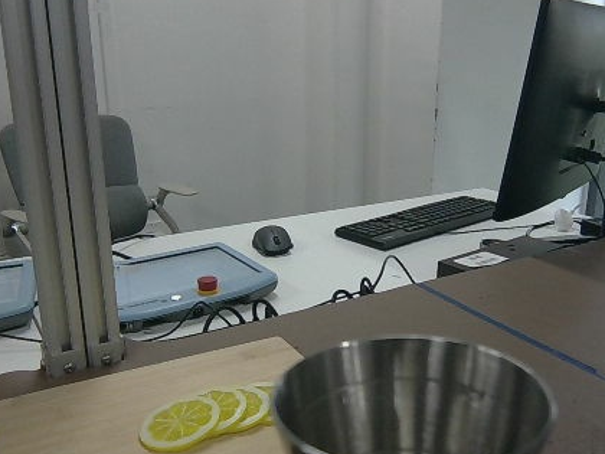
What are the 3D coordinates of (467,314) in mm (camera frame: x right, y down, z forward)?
(185, 99, 739)

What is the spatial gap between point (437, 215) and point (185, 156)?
4.774ft

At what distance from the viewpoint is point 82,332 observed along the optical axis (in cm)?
60.1

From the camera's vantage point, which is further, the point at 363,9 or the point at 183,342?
the point at 363,9

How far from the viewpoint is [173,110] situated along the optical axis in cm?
262.1

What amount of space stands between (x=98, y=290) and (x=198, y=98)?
214.3 centimetres

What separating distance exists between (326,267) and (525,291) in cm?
45.7

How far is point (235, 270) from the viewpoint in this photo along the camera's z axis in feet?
3.619

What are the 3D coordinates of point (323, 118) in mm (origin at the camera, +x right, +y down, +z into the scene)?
(90, -458, 2872)

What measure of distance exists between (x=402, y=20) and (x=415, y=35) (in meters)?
0.085

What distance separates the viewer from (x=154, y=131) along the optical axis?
260.4 cm

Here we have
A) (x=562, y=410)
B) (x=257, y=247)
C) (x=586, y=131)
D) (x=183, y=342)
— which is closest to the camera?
(x=562, y=410)

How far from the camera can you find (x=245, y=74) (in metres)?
2.738

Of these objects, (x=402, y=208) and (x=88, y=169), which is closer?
(x=88, y=169)

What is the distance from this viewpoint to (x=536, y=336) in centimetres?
68.0

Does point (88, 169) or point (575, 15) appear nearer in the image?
point (88, 169)

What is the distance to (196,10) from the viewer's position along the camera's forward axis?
101.46 inches

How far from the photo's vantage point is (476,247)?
1.308 meters

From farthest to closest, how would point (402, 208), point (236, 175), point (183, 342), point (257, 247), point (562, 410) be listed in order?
1. point (236, 175)
2. point (402, 208)
3. point (257, 247)
4. point (183, 342)
5. point (562, 410)

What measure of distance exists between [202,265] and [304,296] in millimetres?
182

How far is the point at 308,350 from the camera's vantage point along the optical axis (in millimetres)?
657

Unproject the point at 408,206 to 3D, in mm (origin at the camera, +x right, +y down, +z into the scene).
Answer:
(251, -48, 1579)

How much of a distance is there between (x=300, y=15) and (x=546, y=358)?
7.852ft
